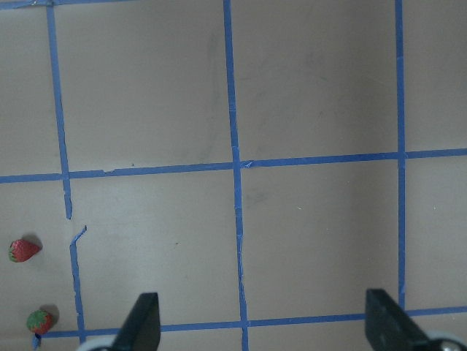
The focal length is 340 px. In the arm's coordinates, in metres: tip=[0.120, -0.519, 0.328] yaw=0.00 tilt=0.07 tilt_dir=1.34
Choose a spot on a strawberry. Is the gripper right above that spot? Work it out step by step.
Strawberry: at (23, 250)
Where the gripper would land: (242, 208)
Error right in the picture ≈ -0.306 m
Error up in the picture ≈ -0.050 m
Picture right, in the arm's axes = (cos(yaw), sin(yaw)) = (cos(0.00), sin(0.00)) = (1.000, 0.000)
Picture up, in the arm's axes = (-sin(yaw), cos(yaw)) = (0.000, 1.000)
Move = error right × picture right + error up × picture up = -0.306 × (1.000, 0.000) + (-0.050) × (0.000, 1.000) = (-0.306, -0.050) m
Target = tip + move = (0.120, -0.519) + (-0.306, -0.050) = (-0.186, -0.569) m
Distance to move = √((-0.306)² + (-0.050)²) = 0.310 m
Lined up (within 0.02 m)? 0.310 ≥ 0.02, so no
